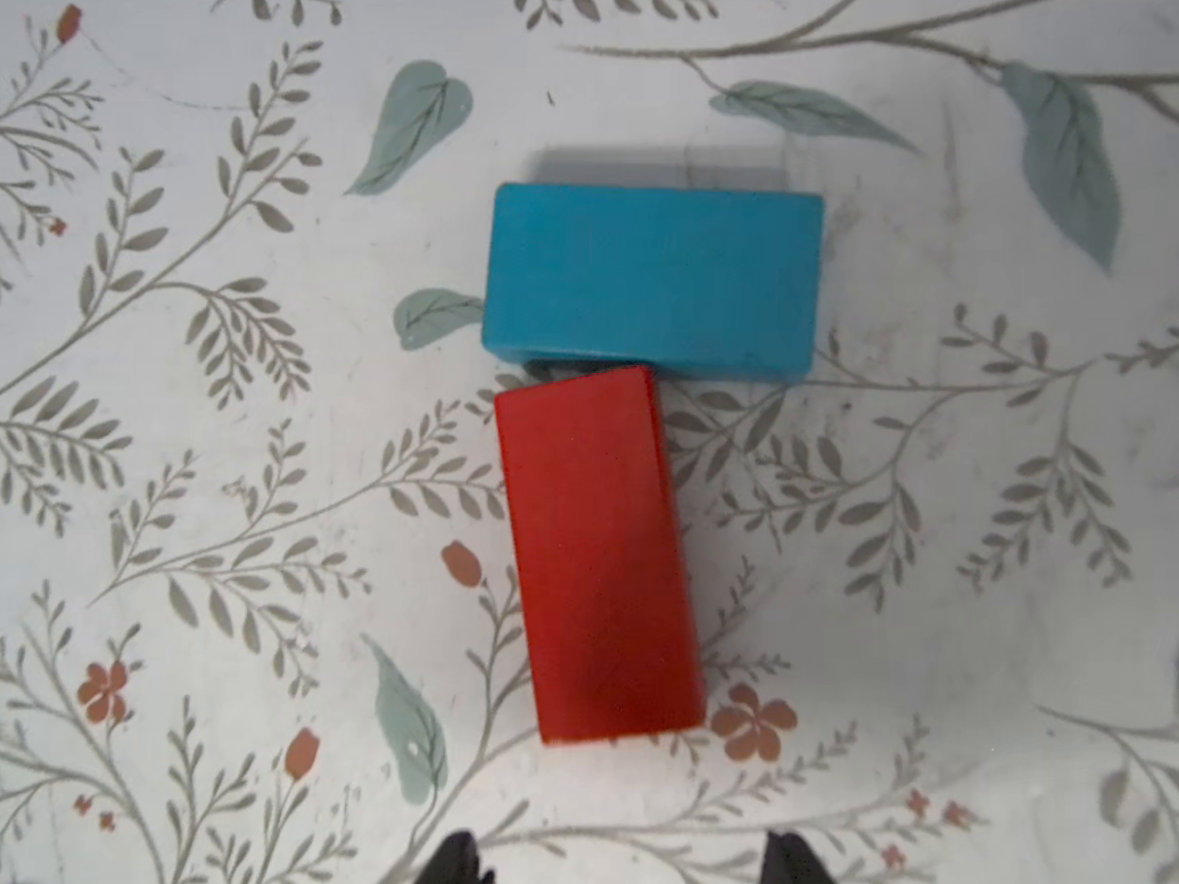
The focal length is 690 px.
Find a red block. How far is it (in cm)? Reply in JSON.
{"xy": [608, 610], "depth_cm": 12.2}
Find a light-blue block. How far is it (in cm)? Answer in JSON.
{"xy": [649, 275], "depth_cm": 12.4}
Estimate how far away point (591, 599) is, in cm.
12.3
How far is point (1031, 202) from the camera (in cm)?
13.0
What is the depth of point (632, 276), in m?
0.12
